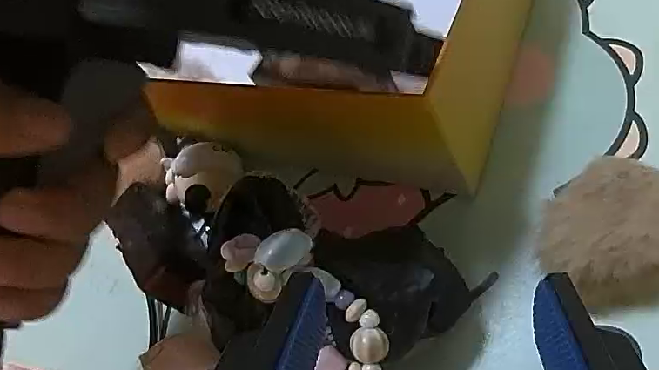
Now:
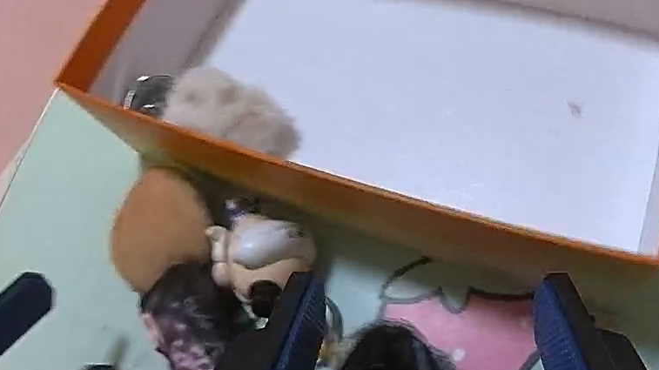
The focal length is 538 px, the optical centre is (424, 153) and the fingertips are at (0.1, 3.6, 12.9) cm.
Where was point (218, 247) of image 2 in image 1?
[169, 172]
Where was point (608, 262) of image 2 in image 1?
[406, 114]
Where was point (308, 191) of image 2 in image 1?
[223, 112]
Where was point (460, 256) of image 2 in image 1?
[338, 148]
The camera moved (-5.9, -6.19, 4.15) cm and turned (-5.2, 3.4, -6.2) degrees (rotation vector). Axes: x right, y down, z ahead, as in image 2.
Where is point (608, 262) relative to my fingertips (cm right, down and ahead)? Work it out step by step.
Same point in image 1: (406, 114)
Lens distortion: small
Corrected for the turn = (406, 114) rotated by (5.2, -3.4, 6.2) degrees = (381, 61)
Parallax in x = 381 − 608 = -227 px
Pixels from centre = 381 − 424 = -43 px
Depth = (focal length × move right − pixels from centre × move ahead) ÷ parallax = (538 × (-5.9) − (-43) × 4.15) ÷ (-227) = (-3174.2 − (-178.45)) ÷ (-227) = -2995.75 ÷ (-227) = 13.2 cm
Right of the camera ≈ 4.8 cm
Down from the camera ≈ 2.8 cm
From the fingertips = (right, down, depth) − fingertips = (4.8, 2.8, 13.2) − (0.1, 3.6, 12.9) = (4.7, -0.8, 0.3) cm
Between the fingers? maybe
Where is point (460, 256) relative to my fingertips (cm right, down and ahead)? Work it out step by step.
Same point in image 1: (338, 148)
Lens distortion: small
Corrected for the turn = (338, 148) rotated by (5.2, -3.4, 6.2) degrees = (308, 88)
Parallax in y = 88 − 256 = -168 px
Pixels from centre = 88 − 153 = -65 px
Depth = (focal length × move down − pixels from centre × move ahead) ÷ parallax = (538 × (-6.19) − (-65) × 4.15) ÷ (-168) = (-3330.22 − (-269.75)) ÷ (-168) = -3060.47 ÷ (-168) = 18.2 cm
Right of the camera = (x − centre x) × depth ÷ focal length = (460 − 424) × 18.2 ÷ 538 = 1.2 cm
Down from the camera = (y − centre y) × depth ÷ focal length = (256 − 153) × 18.2 ÷ 538 = 3.5 cm
From the fingertips = (right, down, depth) − fingertips = (1.2, 3.5, 18.2) − (0.1, 3.6, 12.9) = (1.1, -0.1, 5.3) cm
Between the fingers? no
